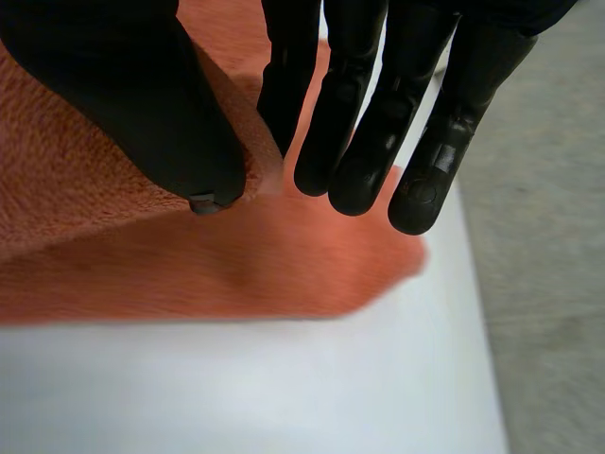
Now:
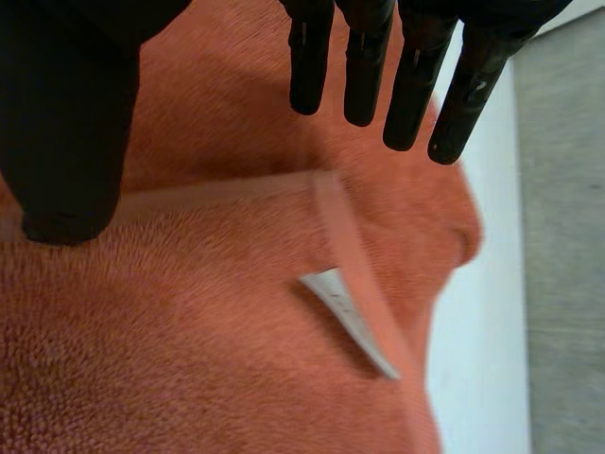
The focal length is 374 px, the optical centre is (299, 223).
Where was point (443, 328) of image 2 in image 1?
[420, 335]
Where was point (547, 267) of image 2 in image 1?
[493, 264]
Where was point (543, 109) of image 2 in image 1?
hidden
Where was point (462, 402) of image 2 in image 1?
[445, 397]
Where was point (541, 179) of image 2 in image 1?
[476, 187]
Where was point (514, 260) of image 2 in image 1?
[466, 262]
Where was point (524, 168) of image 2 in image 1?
[461, 179]
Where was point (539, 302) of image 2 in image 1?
[491, 296]
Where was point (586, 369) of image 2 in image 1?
[537, 349]
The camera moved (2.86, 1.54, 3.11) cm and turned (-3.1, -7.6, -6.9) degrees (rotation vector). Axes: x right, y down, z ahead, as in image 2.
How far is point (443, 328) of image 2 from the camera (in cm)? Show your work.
In image 1: (420, 335)
Lens distortion: small
Without the rotation = (420, 335) rotated by (3.1, 7.6, 6.9) degrees = (461, 336)
Parallax in x = 461 - 443 = 18 px
Pixels from centre = 461 - 299 = 162 px
Depth = (focal length × move right - pixels from centre × move ahead) / parallax = (374 × 2.86 - 162 × 3.11) / 18 = (1069.64 - 503.82) / 18 = 565.82 / 18 = 31.4 cm
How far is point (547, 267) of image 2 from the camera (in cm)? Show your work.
In image 1: (493, 264)
Lens distortion: small
Without the rotation = (493, 264) rotated by (3.1, 7.6, 6.9) degrees = (554, 274)
Parallax in x = 554 - 547 = 7 px, too small to triangulate
Estimated depth ≈ 53.4 cm
